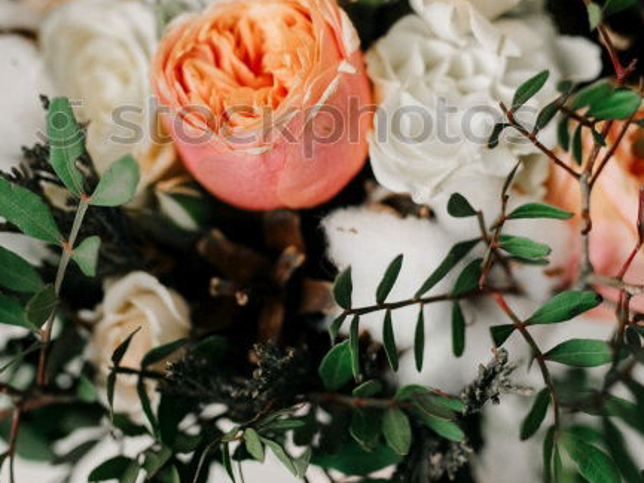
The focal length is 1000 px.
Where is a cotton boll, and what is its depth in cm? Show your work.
Position in the image: (418, 262)
Edge pixels: (356, 208), (461, 385)
Size in pixels = √((461 − 356)² + (385 − 208)²) = 206 px
Actual size ≈ 5.5 cm
Distance from the camera = focal length × actual size ÷ size in pixels = 1000 × 5.5 ÷ 206 = 26.7 cm
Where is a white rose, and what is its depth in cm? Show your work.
Position in the image: (463, 104)
Edge pixels: (371, 167), (582, 39)
Size in pixels = √((582 − 371)² + (167 − 39)²) = 247 px
Actual size ≈ 6.4 cm
Distance from the camera = focal length × actual size ÷ size in pixels = 1000 × 6.4 ÷ 247 = 25.9 cm
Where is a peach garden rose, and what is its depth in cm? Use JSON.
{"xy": [266, 94], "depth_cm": 24.7}
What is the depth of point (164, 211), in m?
0.280
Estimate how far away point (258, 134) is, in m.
0.240
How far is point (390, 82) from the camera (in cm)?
25.8
